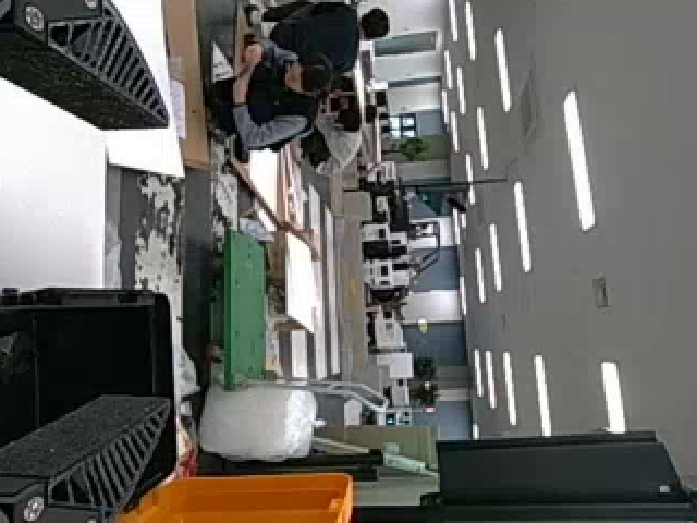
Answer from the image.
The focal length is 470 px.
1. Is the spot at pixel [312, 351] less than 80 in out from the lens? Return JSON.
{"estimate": false}
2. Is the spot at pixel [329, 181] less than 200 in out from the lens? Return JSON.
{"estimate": false}
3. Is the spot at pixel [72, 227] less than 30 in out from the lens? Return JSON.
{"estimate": true}
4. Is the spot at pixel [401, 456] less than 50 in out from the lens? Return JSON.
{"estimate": false}
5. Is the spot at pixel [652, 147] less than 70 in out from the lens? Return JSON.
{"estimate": false}
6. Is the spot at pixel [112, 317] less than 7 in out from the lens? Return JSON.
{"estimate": false}
